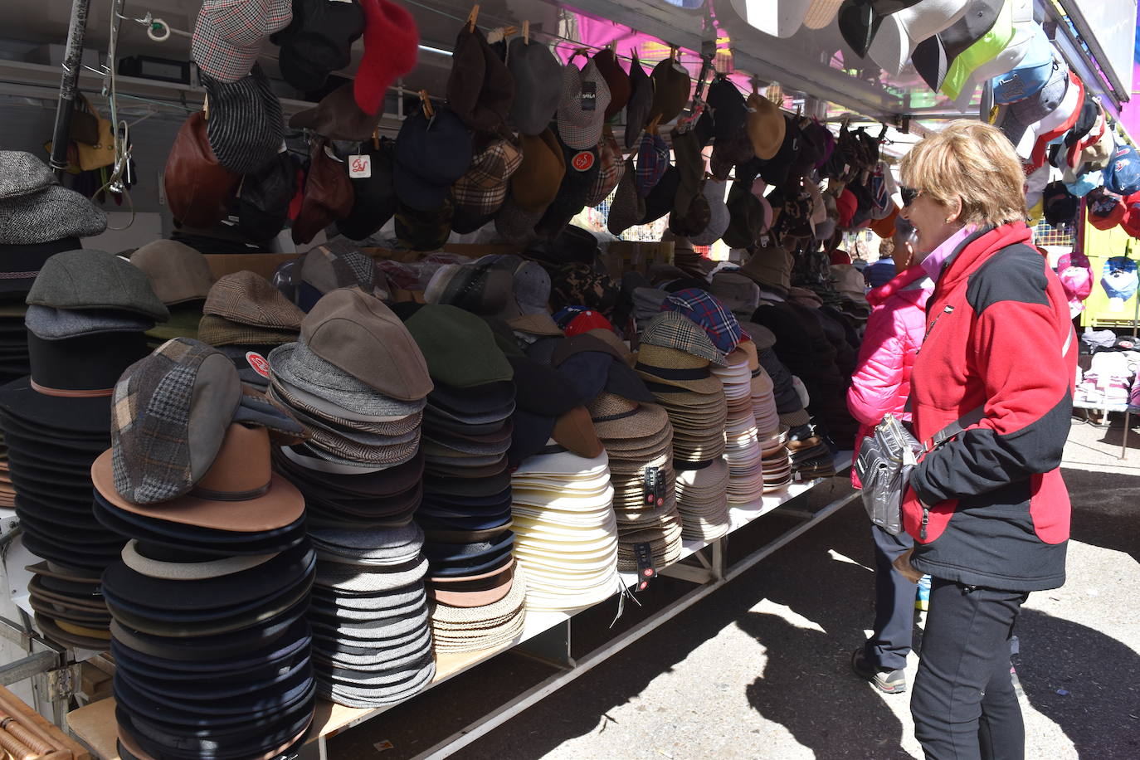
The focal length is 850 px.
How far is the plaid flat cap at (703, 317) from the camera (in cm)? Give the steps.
Edge pixels: (672, 293), (740, 343)
Real span ≈ 35.9 cm
Span in the image = √((740 − 672)² + (343 − 293)²) = 84 px
Depth = focal length × real span ÷ span in the image = 850 × 35.9 ÷ 84 = 363.3 cm
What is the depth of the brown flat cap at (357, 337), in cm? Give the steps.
Edge pixels: (306, 315), (432, 387)
Real span ≈ 33.4 cm
Span in the image = √((432 − 306)² + (387 − 315)²) = 145 px
Depth = focal length × real span ÷ span in the image = 850 × 33.4 ÷ 145 = 195.8 cm
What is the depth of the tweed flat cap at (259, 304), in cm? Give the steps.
Edge pixels: (209, 290), (304, 316)
Real span ≈ 26.9 cm
Span in the image = √((304 − 209)² + (316 − 290)²) = 98 px
Depth = focal length × real span ÷ span in the image = 850 × 26.9 ÷ 98 = 233.3 cm
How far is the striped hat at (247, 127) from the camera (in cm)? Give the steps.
Edge pixels: (255, 66), (255, 171)
Real span ≈ 32.1 cm
Span in the image = 171 − 66 = 105 px
Depth = focal length × real span ÷ span in the image = 850 × 32.1 ÷ 105 = 259.9 cm
